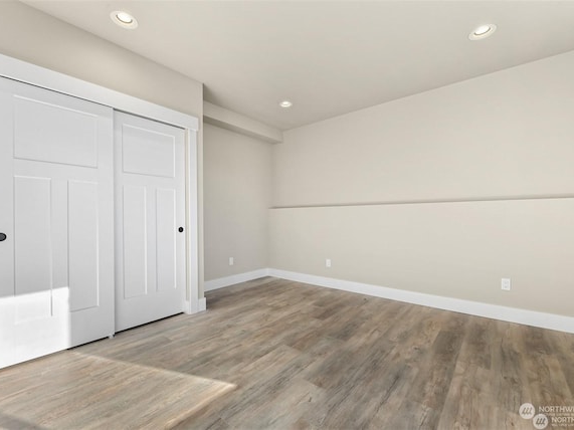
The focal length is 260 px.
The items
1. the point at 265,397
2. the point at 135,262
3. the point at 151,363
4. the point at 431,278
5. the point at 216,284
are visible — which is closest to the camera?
the point at 265,397

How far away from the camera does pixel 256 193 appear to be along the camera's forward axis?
186 inches

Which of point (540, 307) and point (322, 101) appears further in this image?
point (322, 101)

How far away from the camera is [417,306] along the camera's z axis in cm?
327

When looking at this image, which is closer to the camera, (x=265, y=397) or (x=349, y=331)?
(x=265, y=397)

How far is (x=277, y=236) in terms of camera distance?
4840 mm

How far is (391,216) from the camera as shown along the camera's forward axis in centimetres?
363

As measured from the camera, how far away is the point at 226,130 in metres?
4.18

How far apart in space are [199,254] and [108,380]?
152 centimetres

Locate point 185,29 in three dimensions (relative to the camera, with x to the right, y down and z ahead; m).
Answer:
(-0.89, -1.61, 2.19)

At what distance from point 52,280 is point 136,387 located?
1143 mm

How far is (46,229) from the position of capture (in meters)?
1.97

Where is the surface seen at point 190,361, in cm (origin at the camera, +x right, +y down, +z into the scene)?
(-76, 114, 197)

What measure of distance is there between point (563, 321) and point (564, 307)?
134mm

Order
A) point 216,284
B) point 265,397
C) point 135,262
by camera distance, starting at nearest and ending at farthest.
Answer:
point 265,397 → point 135,262 → point 216,284

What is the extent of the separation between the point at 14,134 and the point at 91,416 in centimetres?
202

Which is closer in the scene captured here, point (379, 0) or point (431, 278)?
point (379, 0)

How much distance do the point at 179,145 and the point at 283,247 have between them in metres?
2.60

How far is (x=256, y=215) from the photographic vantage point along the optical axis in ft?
15.5

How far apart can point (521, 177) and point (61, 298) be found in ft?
15.2

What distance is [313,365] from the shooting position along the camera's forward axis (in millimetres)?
1951

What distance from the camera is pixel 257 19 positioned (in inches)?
82.6

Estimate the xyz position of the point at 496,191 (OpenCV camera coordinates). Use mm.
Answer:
(2371, -268, 3027)
